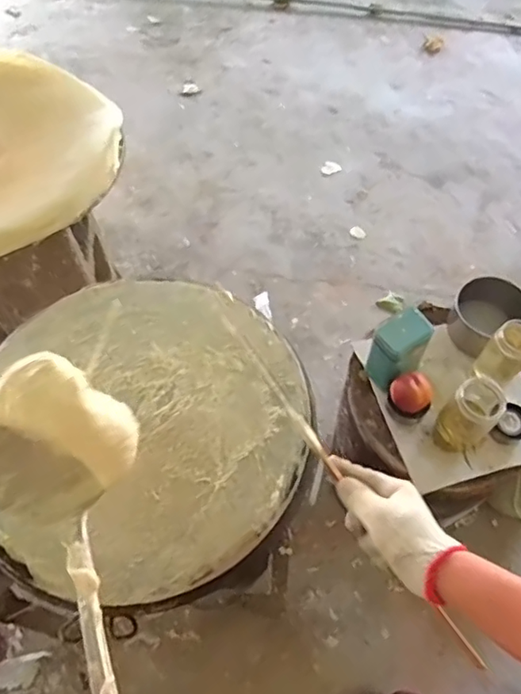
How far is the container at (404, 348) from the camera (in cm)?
96.5
